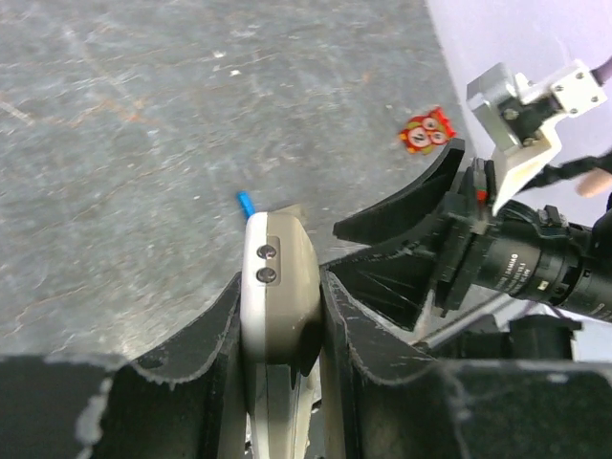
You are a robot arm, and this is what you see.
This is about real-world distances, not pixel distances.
The estimated distance from pixel (193,73) to pixel (594,348) is fifty-one centimetres.
The estimated distance from pixel (458,64) to pixel (361,233) is sixty-two centimetres.
The estimated distance from pixel (61,50) to pixel (237,19) is twenty centimetres.
The z-distance from the camera to pixel (361,233) is thirty-four centimetres.
The z-distance from the camera to pixel (371,56) is sixty-two centimetres.
